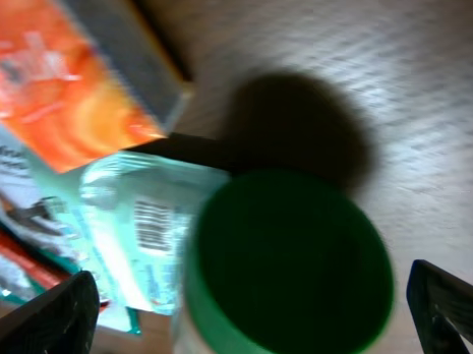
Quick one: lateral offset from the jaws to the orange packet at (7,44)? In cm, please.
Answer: Left 6 cm.
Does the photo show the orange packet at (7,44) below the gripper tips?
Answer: No.
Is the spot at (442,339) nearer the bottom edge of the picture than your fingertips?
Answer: Yes.
